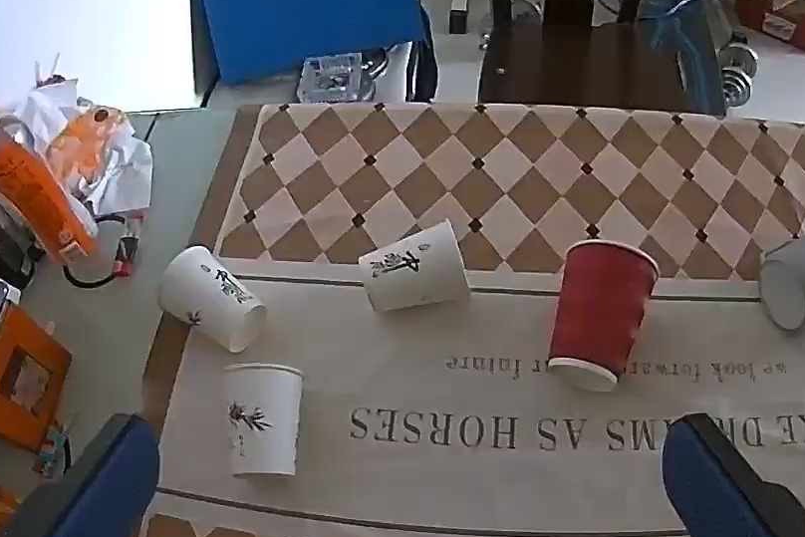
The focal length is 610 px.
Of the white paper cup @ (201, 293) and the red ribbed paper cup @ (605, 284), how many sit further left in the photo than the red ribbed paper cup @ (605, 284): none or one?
One
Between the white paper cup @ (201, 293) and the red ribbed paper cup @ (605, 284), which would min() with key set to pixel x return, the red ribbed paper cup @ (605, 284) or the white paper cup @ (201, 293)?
The white paper cup
